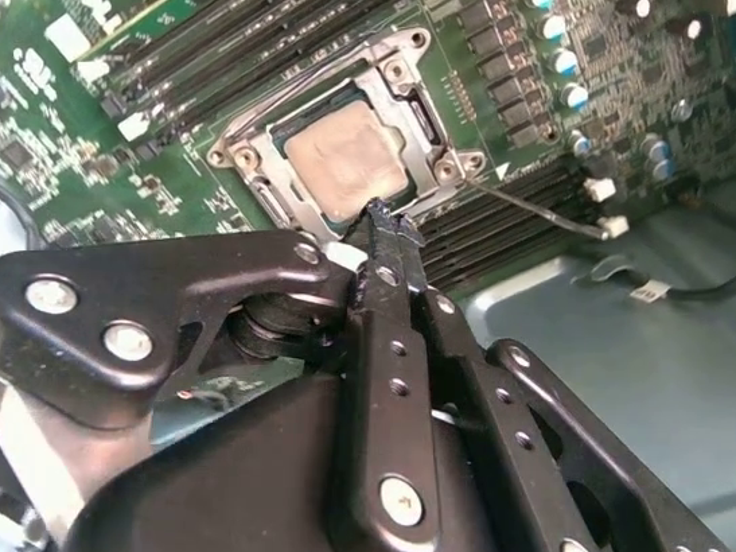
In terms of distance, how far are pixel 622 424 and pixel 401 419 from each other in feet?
0.454

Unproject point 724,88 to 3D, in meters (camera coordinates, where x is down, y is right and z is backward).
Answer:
(-0.075, 0.142, -0.215)

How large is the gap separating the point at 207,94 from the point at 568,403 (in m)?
0.172

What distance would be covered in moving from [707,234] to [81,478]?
0.238 meters

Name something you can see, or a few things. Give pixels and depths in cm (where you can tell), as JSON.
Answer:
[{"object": "thin wire lever", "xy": [546, 213]}, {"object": "chip", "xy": [341, 164], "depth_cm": 21.9}]

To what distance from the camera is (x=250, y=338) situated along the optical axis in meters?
0.106

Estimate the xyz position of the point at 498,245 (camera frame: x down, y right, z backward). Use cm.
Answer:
(-1.4, 6.0, -25.1)

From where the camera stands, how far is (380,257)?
0.425ft

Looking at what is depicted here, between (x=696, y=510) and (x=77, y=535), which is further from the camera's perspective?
(x=696, y=510)

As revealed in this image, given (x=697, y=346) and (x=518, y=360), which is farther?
(x=697, y=346)

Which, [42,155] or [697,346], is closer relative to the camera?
[697,346]

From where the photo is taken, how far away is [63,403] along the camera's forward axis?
64 mm

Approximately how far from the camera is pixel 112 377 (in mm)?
63

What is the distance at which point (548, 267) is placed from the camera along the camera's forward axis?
0.258m

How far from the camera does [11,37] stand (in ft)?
0.637

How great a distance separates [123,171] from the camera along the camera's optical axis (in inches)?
8.86

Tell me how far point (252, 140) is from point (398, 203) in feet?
0.224

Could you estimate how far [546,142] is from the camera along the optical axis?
8.86 inches
